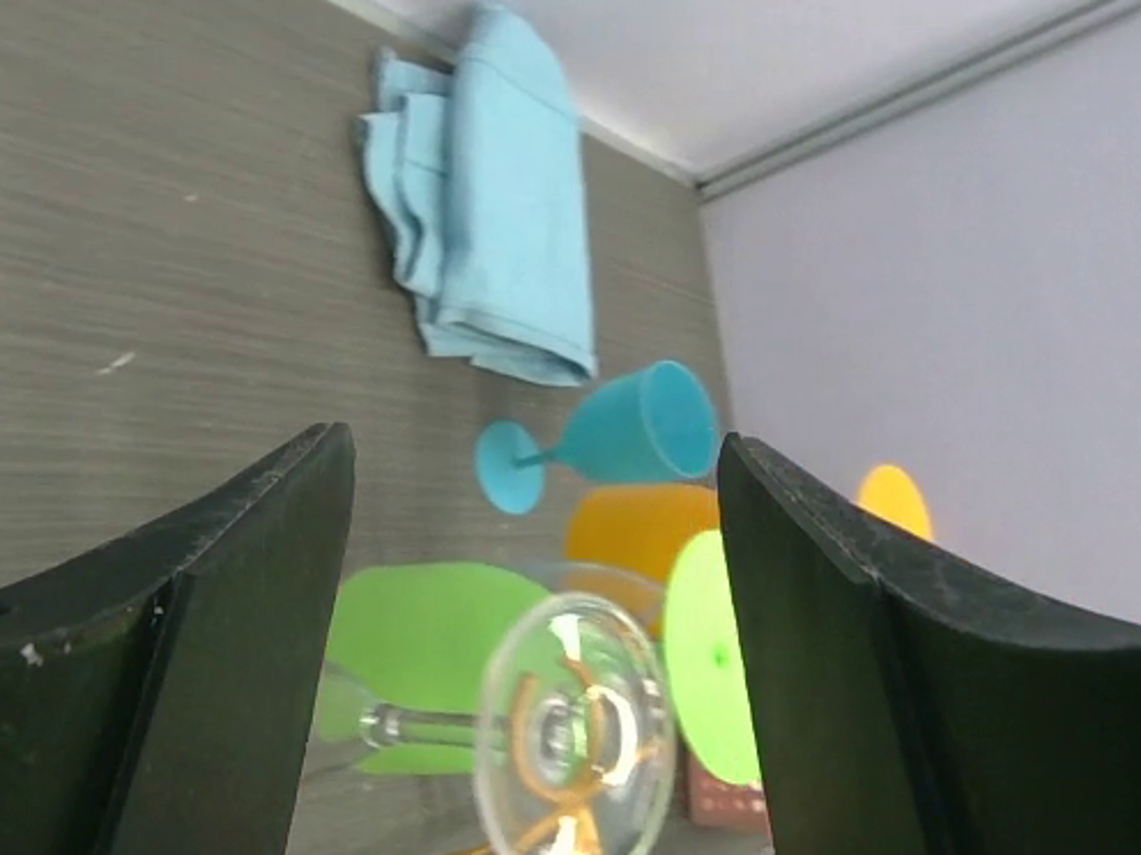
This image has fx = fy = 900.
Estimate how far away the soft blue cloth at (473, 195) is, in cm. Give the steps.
Actual size ≈ 26.4 cm
Edge pixels: (462, 51), (488, 369)
Apparent size = √((488 - 462)² + (369 - 51)²) = 319 px
Distance = focal length × actual size / apparent size = 900 × 26.4 / 319 = 74.5 cm
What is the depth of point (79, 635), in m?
0.06
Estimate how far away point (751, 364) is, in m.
1.06
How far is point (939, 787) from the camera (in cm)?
6.7
